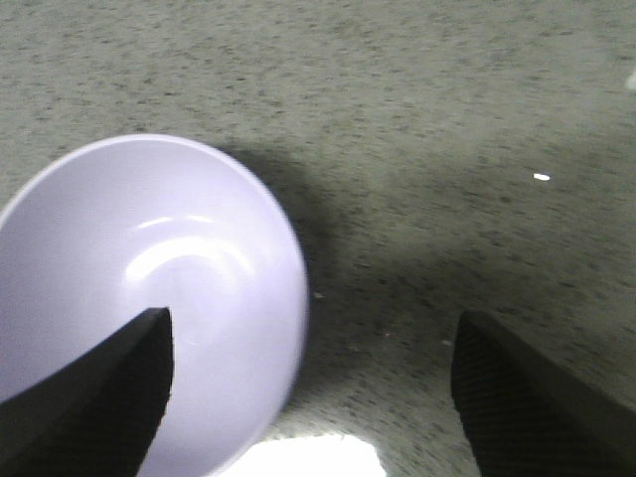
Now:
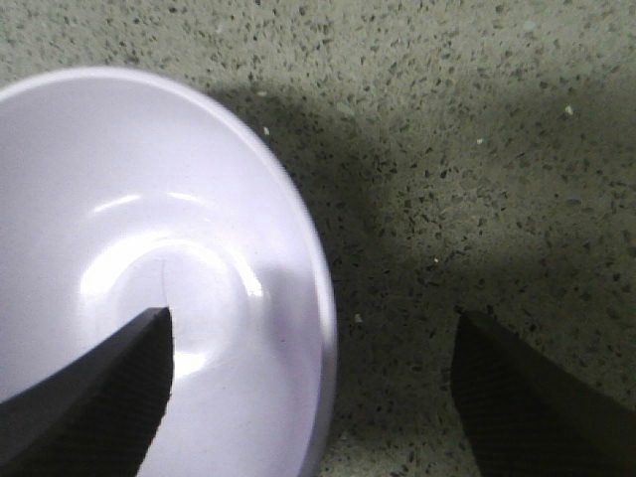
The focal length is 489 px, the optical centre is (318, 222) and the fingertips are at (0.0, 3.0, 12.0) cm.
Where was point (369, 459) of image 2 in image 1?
[332, 389]
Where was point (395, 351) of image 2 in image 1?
[345, 314]
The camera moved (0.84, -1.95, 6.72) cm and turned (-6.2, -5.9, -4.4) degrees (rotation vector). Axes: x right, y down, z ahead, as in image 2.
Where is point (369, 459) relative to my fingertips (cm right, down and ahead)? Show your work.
Match in image 1: (332, 389)
Lens distortion: small
Corrected for the turn = (332, 389) rotated by (6.2, 5.9, 4.4) degrees = (371, 335)
Shift in y = 335 - 459 = -124 px
Pixels from centre = 335 - 222 = 113 px
Depth = (focal length × move down - pixels from centre × move ahead) / shift = (489 × (-1.95) - 113 × 6.72) / (-124) = (-953.55 - 759.36) / (-124) = -1712.91 / (-124) = 13.8 cm
Right of the camera = (x - centre x) × depth / focal length = (369 - 318) × 13.8 / 489 = 1.4 cm
Down from the camera = (y - centre y) × depth / focal length = (459 - 222) × 13.8 / 489 = 6.7 cm
Offset = (right, down, depth) - fingertips = (1.4, 6.7, 13.8) - (0.0, 3.0, 12.0) = (1.4, 3.7, 1.8) cm
Would the fingertips close on that exact spot? no
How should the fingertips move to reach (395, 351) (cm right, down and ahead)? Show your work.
Match in image 1: (345, 314)
Lens distortion: small
Corrected for the turn = (345, 314) rotated by (6.2, 5.9, 4.4) degrees = (390, 264)
Shift in y = 264 - 351 = -87 px
Pixels from centre = 264 - 222 = 42 px
Depth = (focal length × move down - pixels from centre × move ahead) / shift = (489 × (-1.95) - 42 × 6.72) / (-87) = (-953.55 - 282.24) / (-87) = -1235.79 / (-87) = 14.2 cm
Right of the camera = (x - centre x) × depth / focal length = (395 - 318) × 14.2 / 489 = 2.2 cm
Down from the camera = (y - centre y) × depth / focal length = (351 - 222) × 14.2 / 489 = 3.7 cm
Offset = (right, down, depth) - fingertips = (2.2, 3.7, 14.2) - (0.0, 3.0, 12.0) = (2.2, 0.7, 2.2) cm
Would the fingertips close on that exact spot? no
